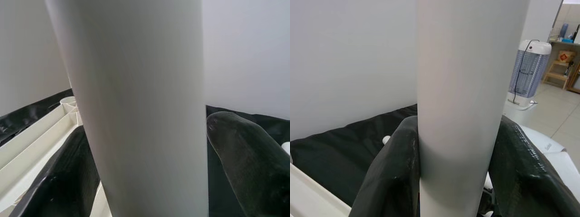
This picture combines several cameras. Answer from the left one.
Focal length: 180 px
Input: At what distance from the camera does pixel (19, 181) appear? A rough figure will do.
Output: 28 centimeters
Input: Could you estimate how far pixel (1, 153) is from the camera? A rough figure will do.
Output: 32 centimeters
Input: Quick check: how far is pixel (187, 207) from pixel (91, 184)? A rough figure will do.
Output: 4 centimeters
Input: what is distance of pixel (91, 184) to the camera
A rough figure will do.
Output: 7 centimeters
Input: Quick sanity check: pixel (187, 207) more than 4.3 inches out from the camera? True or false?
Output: false
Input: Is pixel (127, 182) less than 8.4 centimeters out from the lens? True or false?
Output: true
